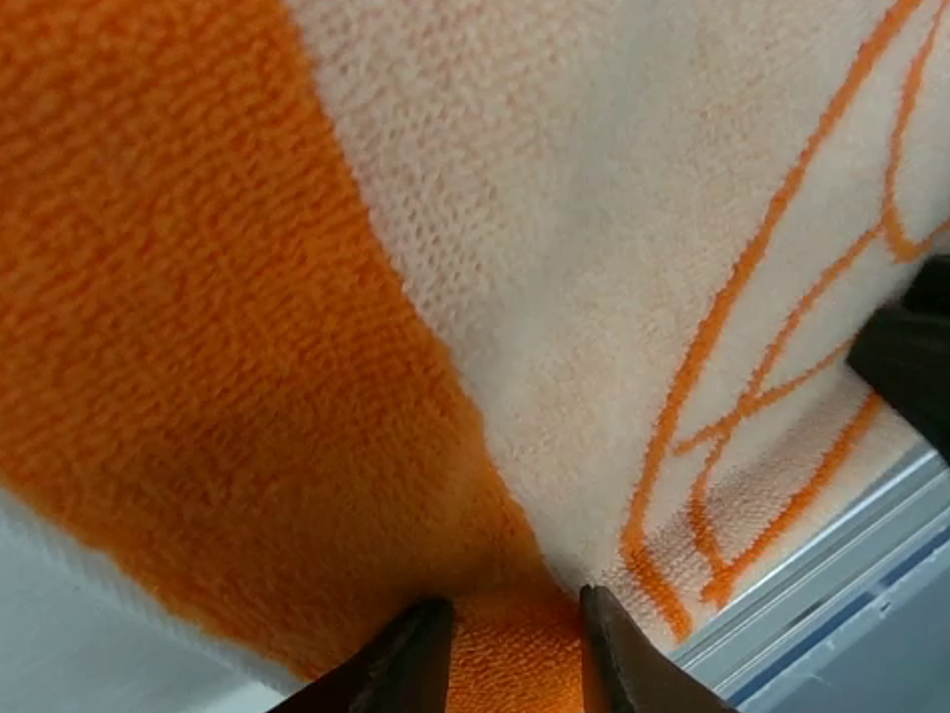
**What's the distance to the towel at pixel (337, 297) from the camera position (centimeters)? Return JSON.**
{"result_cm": 8.6}

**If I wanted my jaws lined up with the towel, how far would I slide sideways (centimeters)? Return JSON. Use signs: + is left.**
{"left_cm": 1.6}

